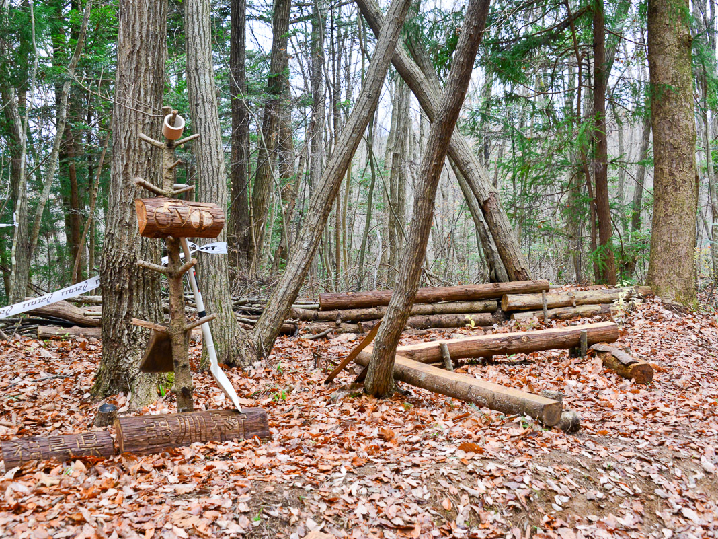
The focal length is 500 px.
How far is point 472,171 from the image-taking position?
9.77 m

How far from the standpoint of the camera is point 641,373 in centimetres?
599

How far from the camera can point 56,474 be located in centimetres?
329

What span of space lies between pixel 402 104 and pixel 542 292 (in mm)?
8002

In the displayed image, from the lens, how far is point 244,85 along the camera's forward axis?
10.7 metres

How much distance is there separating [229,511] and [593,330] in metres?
5.71

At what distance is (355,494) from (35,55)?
876cm

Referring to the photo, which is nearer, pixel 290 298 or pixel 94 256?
pixel 290 298

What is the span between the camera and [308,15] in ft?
40.1

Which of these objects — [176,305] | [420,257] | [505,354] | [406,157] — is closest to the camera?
[176,305]

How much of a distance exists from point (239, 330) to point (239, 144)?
19.6 feet

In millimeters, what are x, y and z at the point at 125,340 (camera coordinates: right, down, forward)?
(-2334, 705, 4990)

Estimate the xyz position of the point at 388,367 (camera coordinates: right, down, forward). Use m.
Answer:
(0.31, 1.03, 5.30)

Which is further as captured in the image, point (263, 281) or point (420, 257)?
point (263, 281)

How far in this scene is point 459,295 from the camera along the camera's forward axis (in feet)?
30.0

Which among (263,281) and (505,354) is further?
(263,281)

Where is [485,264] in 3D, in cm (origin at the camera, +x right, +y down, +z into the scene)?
(317, -13, 1276)

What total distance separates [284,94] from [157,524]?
34.6 ft

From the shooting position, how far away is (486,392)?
509 cm

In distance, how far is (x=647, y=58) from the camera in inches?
418

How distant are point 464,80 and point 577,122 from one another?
690cm

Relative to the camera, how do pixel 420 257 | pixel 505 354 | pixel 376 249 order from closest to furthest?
pixel 420 257 < pixel 505 354 < pixel 376 249

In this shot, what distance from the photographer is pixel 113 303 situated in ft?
16.2
